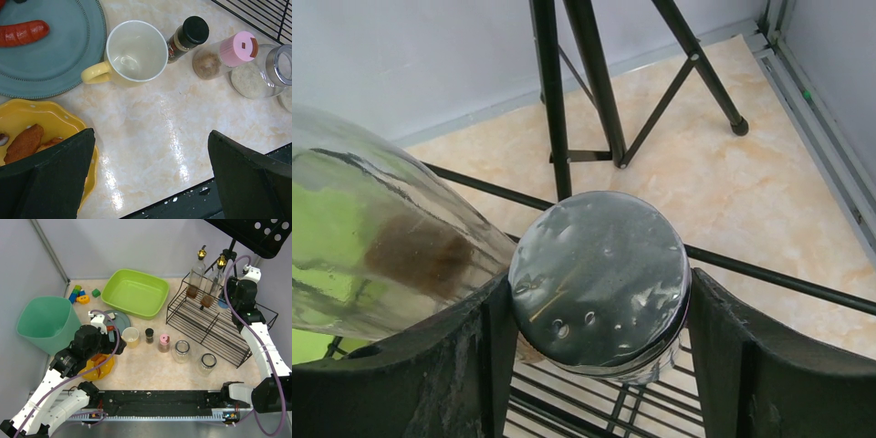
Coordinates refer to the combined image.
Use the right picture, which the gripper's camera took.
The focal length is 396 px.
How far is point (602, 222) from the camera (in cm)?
12.9
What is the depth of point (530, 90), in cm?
54.2
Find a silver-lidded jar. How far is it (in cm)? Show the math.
Pixel: (598, 269)
Endpoints: (579, 375), (620, 192)
Size in the image = sqrt((620 - 579)**2 + (375 - 192)**2) = 188 px
Actual size ~ 5.9 cm
Depth = focal length * actual size / size in the image = 396 * 5.9 / 188 = 12.4 cm
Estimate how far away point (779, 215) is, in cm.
41.8
